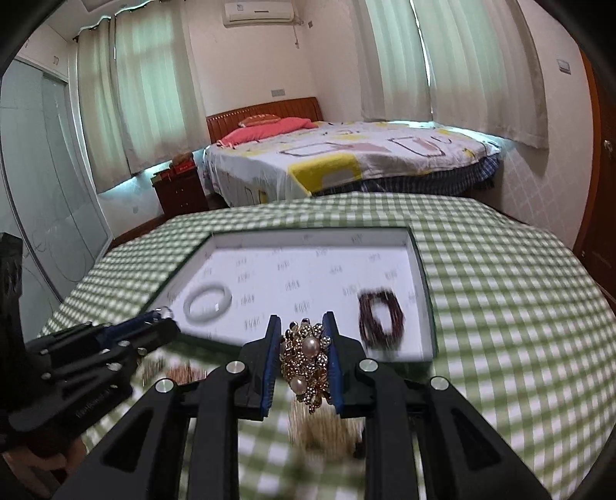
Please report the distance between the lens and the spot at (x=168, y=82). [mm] I'd estimate 1585 millimeters.
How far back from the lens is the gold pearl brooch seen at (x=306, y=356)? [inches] Close to 4.5 inches.
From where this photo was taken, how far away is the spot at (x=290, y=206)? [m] Close to 0.553 meters.
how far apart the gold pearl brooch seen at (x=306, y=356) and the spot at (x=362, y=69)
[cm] 236.6 centimeters or so.
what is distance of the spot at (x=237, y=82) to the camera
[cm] Its depth is about 200.1 centimeters.
